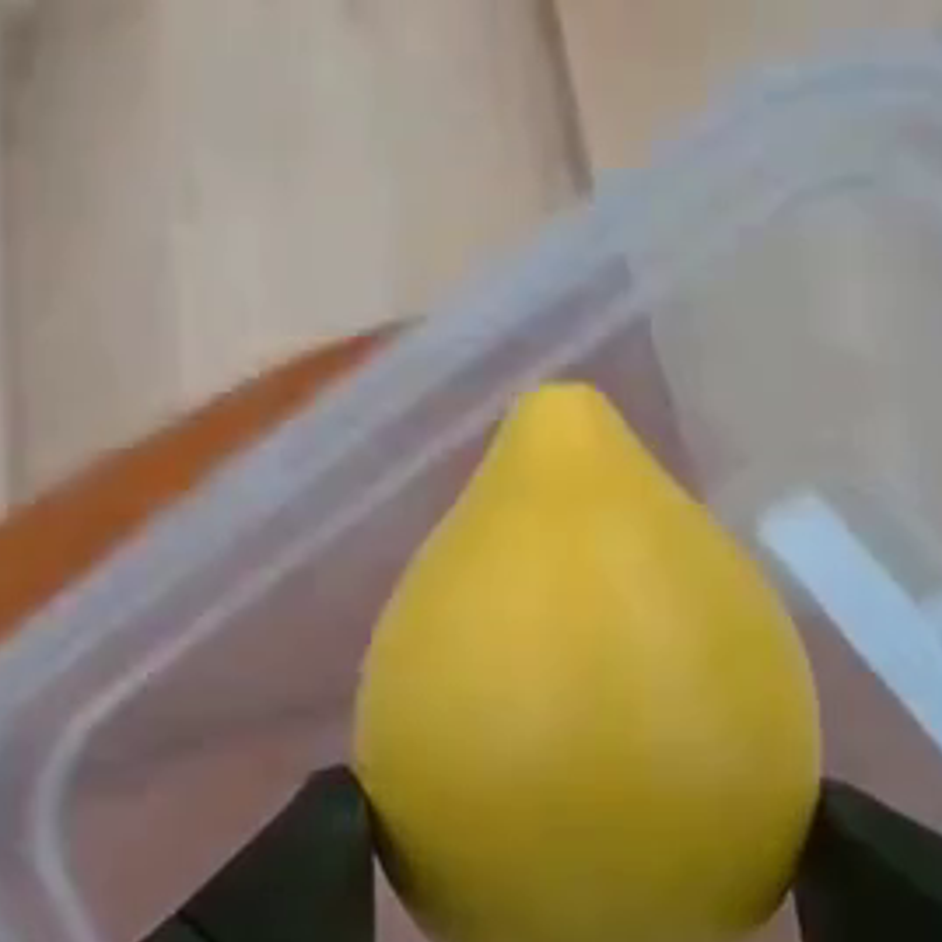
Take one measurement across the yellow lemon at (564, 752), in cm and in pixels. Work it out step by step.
Real size ≈ 4.3 cm
Endpoints: (414, 914), (747, 558)
Apparent size = √((747 − 414)² + (914 − 558)²) = 487 px
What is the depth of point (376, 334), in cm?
23.1
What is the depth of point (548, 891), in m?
0.094
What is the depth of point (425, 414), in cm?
14.7
